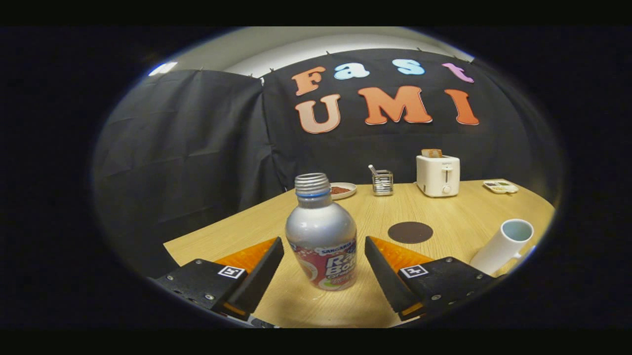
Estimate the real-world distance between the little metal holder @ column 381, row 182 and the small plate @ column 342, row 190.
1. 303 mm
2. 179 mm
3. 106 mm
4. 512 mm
2
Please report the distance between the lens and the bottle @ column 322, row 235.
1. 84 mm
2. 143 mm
2
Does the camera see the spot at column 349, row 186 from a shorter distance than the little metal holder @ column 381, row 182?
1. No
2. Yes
1
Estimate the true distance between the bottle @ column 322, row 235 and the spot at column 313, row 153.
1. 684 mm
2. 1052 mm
2
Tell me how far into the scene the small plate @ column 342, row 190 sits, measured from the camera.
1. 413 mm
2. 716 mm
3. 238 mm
2
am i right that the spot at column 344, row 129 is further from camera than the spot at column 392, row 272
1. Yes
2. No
1
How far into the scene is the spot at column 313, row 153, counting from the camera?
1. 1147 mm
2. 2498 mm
1
